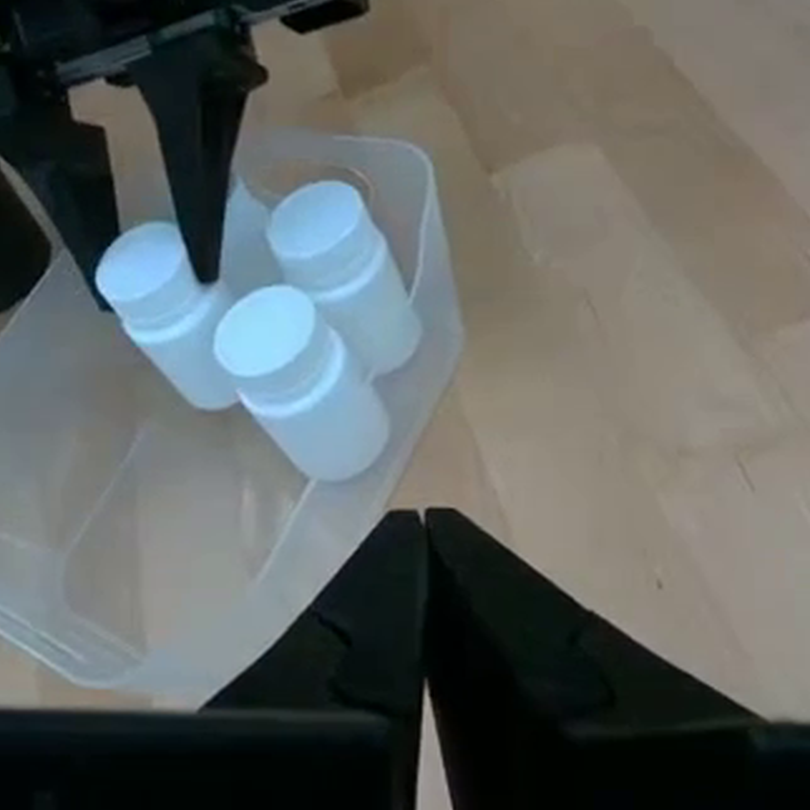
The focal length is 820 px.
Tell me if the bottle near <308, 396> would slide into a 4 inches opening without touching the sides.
Yes
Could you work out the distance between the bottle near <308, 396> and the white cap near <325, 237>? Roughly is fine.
2 inches
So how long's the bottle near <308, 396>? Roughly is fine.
3 inches
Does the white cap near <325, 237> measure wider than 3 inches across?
No
